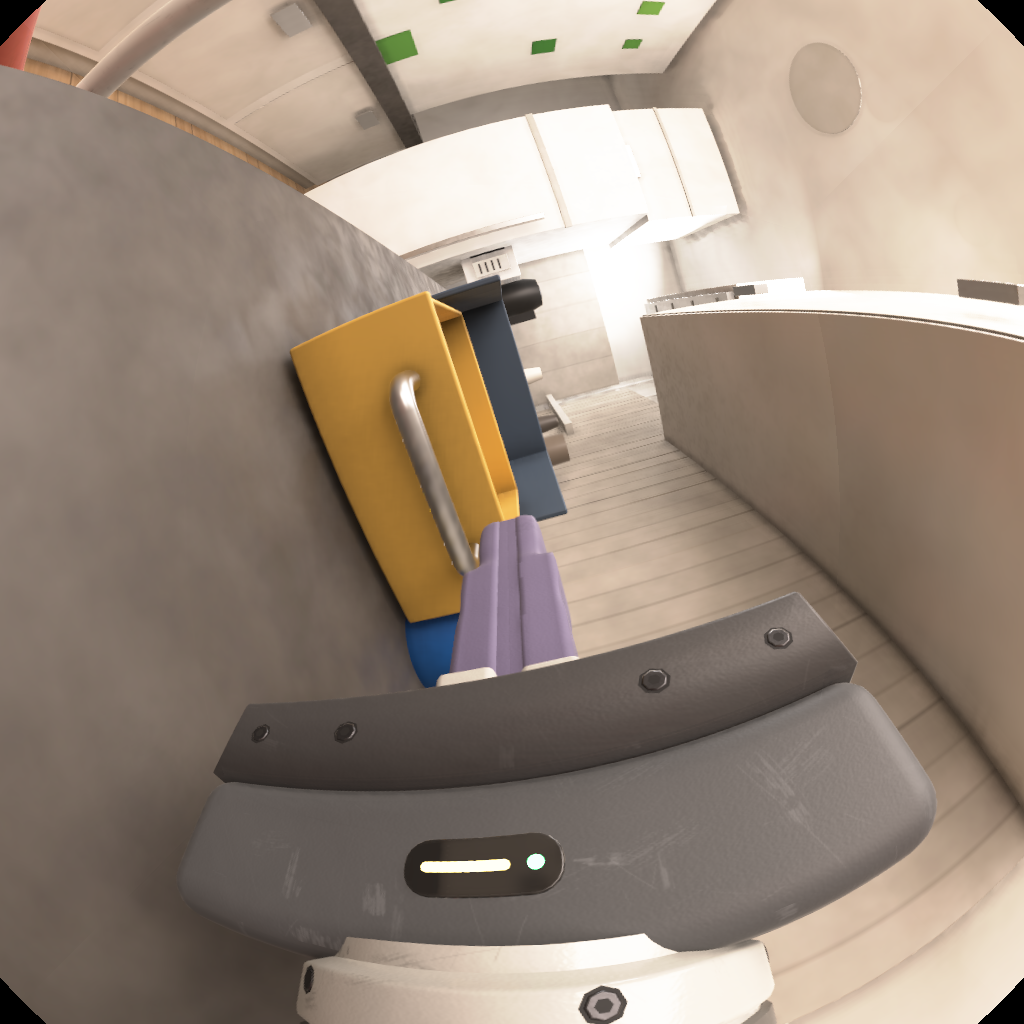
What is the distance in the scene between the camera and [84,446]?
2.88 inches

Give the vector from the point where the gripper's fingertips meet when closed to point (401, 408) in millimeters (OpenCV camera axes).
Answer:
(-50, -57, 26)

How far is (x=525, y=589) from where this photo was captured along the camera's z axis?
0.347 ft

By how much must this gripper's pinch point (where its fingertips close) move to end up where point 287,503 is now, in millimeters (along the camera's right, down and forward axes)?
(-108, -15, 27)

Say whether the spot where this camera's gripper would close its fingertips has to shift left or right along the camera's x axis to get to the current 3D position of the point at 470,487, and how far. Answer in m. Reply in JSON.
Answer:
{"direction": "left", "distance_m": 0.024}

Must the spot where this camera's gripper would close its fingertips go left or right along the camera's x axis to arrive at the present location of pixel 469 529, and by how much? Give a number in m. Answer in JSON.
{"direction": "left", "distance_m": 0.025}

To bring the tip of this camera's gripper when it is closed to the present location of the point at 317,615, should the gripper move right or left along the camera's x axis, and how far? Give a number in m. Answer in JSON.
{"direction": "left", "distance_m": 0.093}

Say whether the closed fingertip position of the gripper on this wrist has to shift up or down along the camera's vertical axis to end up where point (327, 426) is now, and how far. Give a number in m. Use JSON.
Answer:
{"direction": "up", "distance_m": 0.058}

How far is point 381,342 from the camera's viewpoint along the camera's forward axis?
19.5 cm

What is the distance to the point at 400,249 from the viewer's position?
179.3 cm

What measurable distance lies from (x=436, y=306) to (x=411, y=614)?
195mm

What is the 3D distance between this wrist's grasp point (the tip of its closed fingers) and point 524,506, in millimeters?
261

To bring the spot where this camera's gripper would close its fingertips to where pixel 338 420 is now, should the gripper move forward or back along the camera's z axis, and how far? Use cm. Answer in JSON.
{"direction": "forward", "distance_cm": 5.9}

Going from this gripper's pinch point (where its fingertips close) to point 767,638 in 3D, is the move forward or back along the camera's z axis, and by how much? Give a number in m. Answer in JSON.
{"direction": "back", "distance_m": 0.099}

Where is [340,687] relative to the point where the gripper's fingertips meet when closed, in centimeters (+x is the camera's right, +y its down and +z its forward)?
(-8.4, 7.3, 2.5)

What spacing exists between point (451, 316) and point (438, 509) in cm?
21.0

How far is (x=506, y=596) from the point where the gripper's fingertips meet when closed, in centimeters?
4.7

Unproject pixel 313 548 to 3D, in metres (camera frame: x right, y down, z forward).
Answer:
(-0.099, 0.018, 0.192)

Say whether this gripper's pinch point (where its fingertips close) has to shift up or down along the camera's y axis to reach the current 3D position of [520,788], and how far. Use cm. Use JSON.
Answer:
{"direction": "down", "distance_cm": 2.4}

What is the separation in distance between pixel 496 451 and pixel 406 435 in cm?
22.2
